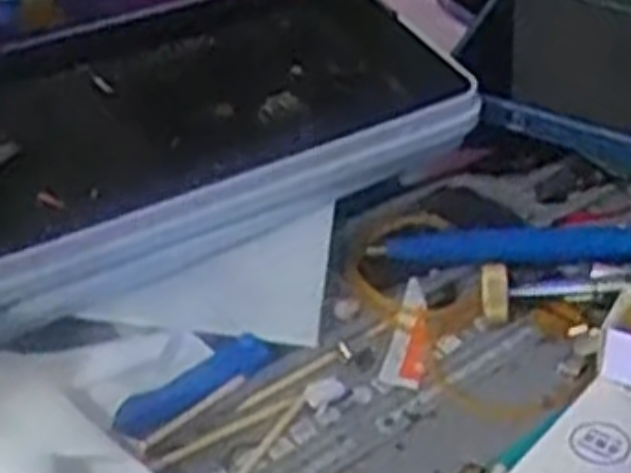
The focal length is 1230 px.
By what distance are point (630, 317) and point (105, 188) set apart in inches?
6.08

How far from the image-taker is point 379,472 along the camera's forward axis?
0.321 meters

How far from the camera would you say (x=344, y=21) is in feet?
1.373

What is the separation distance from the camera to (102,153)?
374mm

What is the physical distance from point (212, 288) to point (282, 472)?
0.068m

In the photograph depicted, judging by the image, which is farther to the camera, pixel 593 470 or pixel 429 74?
pixel 429 74

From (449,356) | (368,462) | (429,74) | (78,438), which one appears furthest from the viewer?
(429,74)

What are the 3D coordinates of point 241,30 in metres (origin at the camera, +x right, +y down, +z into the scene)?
(-0.024, -0.069, 0.419)

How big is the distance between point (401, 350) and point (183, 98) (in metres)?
0.108

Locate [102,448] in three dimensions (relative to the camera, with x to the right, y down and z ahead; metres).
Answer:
(-0.049, 0.049, 0.293)

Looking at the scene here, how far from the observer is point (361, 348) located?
14.01 inches

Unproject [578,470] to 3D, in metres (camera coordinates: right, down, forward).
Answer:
(0.066, 0.059, 0.304)

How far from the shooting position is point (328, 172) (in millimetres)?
367

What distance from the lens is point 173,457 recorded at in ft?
1.053

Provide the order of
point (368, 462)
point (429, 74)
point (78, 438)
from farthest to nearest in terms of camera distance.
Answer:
point (429, 74)
point (368, 462)
point (78, 438)

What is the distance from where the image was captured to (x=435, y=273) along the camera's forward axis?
15.32 inches

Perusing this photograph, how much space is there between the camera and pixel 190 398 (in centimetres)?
33.3

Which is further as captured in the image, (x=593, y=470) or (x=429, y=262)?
(x=429, y=262)

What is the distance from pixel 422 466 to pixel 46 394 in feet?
0.316

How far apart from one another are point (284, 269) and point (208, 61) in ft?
0.266

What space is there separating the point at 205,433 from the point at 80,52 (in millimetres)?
144

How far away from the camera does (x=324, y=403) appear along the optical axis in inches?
13.26
